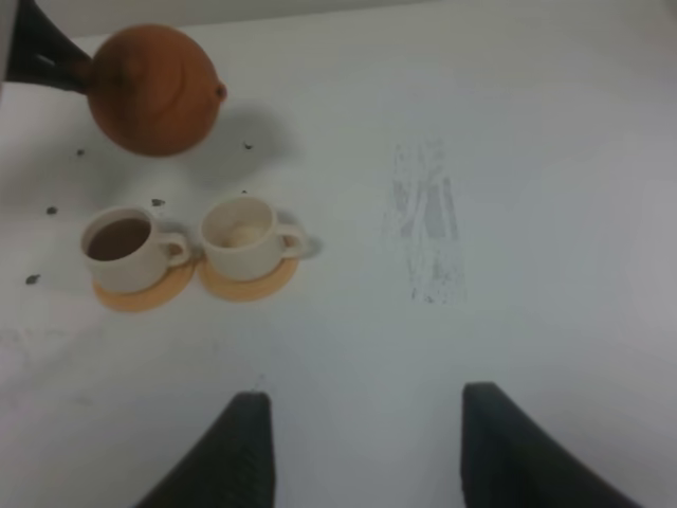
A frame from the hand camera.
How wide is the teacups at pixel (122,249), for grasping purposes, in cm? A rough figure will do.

approx. 4 centimeters

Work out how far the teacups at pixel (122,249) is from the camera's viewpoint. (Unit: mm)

approx. 324 millimeters

